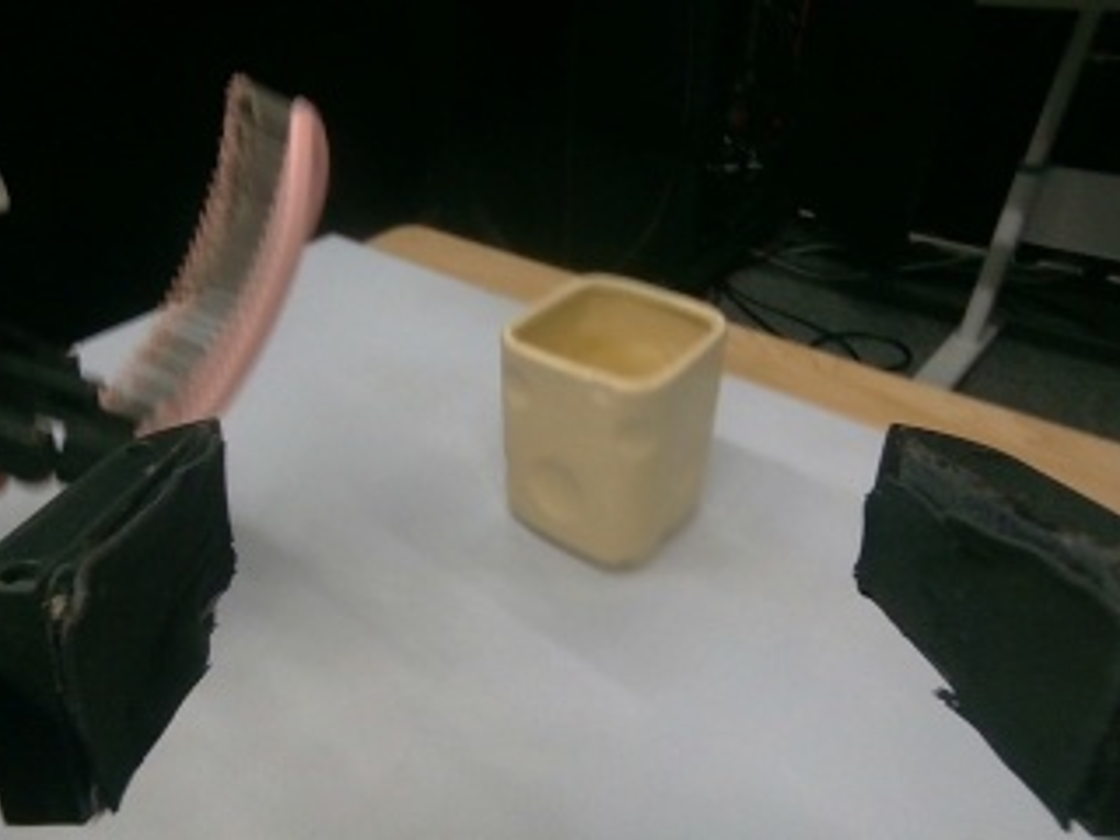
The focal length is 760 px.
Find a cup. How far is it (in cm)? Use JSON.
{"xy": [610, 351], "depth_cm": 38.7}
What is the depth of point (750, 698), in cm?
30.5
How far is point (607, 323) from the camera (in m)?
0.38
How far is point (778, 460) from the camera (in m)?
0.42
